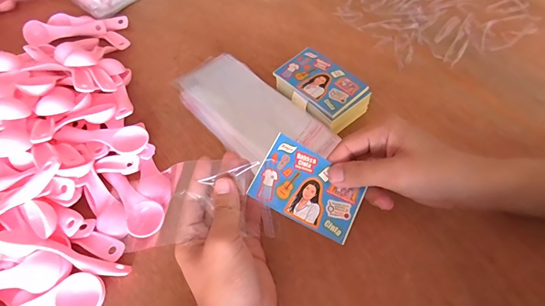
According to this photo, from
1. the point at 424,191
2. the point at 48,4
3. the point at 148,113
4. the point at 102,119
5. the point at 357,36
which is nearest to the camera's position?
the point at 424,191

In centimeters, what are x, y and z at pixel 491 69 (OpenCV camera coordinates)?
(28.5, -10.9, 44.6)

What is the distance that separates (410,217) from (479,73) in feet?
0.77

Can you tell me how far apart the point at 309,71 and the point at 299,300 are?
0.24 meters

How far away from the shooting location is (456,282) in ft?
0.98

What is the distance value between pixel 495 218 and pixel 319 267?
0.18 m

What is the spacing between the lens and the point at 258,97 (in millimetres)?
404

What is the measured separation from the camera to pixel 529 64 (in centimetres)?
45.1

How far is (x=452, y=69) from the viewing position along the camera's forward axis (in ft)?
1.44

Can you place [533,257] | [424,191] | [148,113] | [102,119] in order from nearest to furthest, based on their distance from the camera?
[424,191] < [533,257] < [102,119] < [148,113]

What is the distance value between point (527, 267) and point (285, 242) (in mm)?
217

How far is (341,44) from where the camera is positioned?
0.47m

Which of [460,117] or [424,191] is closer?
[424,191]

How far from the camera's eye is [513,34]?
1.577 ft

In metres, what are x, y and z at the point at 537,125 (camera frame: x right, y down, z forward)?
(0.304, -0.032, 0.393)

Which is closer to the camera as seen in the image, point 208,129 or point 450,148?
point 450,148

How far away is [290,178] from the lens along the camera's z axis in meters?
0.29

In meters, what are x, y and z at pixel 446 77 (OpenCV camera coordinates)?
(0.219, -0.095, 0.432)

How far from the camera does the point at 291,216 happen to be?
28.7 cm

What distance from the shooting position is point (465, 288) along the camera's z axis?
0.976ft

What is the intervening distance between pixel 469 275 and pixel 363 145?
15.1cm

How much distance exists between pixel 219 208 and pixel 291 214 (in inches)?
2.38

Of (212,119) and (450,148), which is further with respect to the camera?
(212,119)
